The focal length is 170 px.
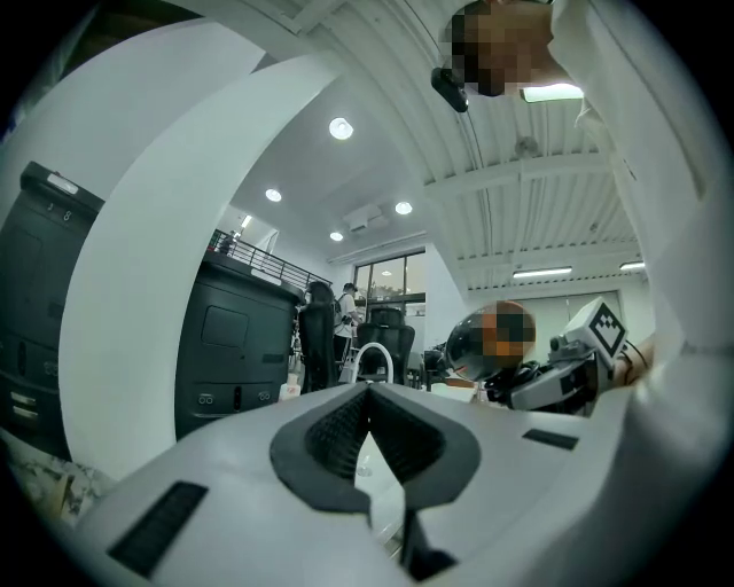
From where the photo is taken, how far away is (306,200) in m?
5.469

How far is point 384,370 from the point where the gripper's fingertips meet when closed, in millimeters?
1462

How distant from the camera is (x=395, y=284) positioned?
6590 mm

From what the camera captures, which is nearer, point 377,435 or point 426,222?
point 377,435

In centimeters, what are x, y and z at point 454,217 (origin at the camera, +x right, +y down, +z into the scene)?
(127.1, -111.0, 221.7)

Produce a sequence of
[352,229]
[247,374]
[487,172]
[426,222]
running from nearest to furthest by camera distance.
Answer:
[247,374] < [487,172] < [426,222] < [352,229]

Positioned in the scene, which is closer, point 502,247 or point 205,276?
point 205,276

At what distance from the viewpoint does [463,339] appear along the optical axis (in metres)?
0.194

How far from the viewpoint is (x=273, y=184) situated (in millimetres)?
4758

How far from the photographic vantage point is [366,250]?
7.220 m

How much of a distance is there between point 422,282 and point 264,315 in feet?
19.279

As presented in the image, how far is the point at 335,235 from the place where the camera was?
6.928 m

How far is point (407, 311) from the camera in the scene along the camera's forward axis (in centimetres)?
600.0

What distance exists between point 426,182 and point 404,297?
4699 millimetres

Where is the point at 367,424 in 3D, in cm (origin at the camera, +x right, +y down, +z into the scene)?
(0.1, 8.4, 9.5)

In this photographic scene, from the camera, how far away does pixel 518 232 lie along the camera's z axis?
2.118 m

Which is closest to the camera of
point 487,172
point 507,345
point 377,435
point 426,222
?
point 377,435

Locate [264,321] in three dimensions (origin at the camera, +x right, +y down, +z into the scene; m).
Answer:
(-0.412, 0.111, 0.639)

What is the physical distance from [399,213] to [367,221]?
46.27 inches

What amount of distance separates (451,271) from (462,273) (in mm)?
399

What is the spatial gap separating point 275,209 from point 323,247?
274.4 cm

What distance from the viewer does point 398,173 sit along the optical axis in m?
1.473

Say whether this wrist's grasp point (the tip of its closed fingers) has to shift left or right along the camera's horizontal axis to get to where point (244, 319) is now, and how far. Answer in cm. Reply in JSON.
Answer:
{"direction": "left", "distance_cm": 45.8}

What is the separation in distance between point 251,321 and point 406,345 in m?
1.196

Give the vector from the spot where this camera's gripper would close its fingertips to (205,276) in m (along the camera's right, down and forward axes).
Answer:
(-0.539, -0.111, 0.341)

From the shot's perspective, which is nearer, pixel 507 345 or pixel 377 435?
pixel 377 435

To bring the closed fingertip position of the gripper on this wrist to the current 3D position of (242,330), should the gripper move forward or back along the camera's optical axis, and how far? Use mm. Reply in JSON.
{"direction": "forward", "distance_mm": 439}
